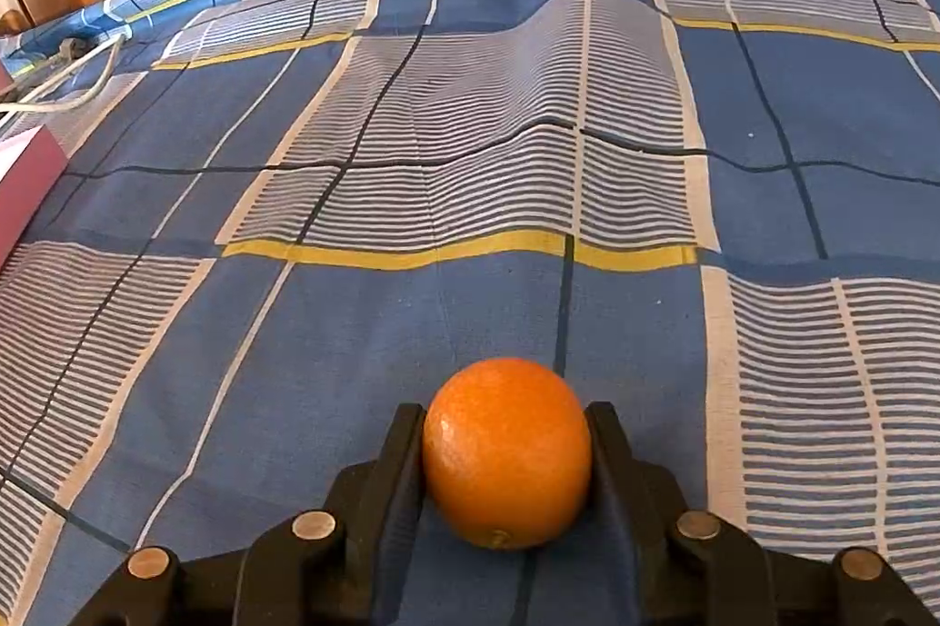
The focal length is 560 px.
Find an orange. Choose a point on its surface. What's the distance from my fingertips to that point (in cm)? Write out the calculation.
Where the fingertips would meet: pixel (508, 423), depth ≈ 12.9 cm
Orange: pixel (507, 442), depth ≈ 9.6 cm
Forward = object depth - fingertip depth = 9.6 - 12.9 = -3.3 cm
Right of the fingertips ≈ 0.0 cm
Down from the fingertips ≈ -0.6 cm
Straight-line distance = sqrt(forward^2 + right^2 + down^2) = sqrt((-3.3)^2 + 0.0^2 + (-0.6)^2) = 3.4 cm
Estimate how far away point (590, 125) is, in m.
0.181
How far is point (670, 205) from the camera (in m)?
0.164
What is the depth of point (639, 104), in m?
0.190
